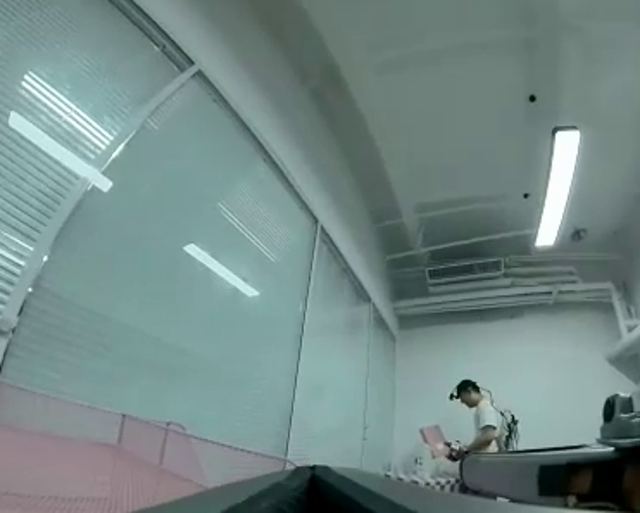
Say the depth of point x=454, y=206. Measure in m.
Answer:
2.718
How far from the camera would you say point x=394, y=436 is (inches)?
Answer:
94.3
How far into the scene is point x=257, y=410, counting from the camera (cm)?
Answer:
86.3
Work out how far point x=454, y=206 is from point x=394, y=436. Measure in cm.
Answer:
261.6
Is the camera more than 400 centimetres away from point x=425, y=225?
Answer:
no
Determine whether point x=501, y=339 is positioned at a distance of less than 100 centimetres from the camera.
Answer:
no
